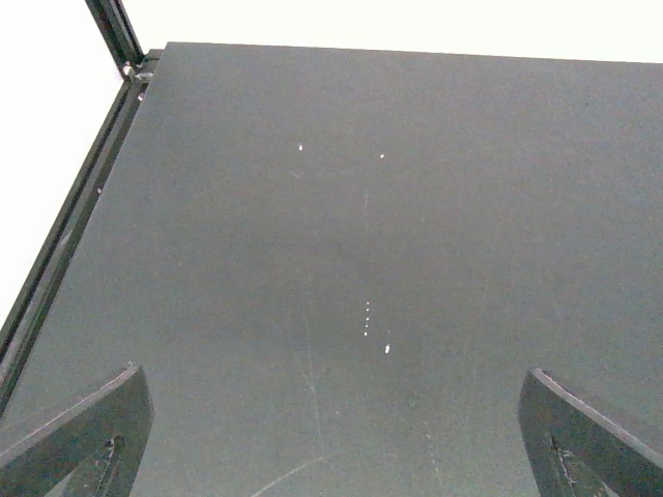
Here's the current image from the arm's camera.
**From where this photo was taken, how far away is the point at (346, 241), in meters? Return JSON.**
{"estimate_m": 0.369}

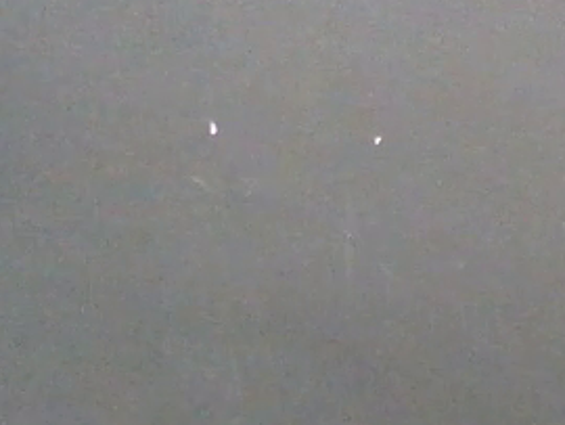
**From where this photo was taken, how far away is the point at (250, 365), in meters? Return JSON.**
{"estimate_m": 0.356}

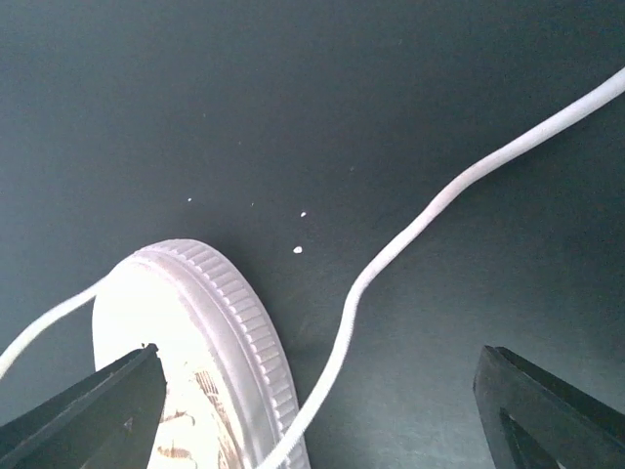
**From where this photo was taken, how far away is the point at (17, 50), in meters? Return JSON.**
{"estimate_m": 0.331}

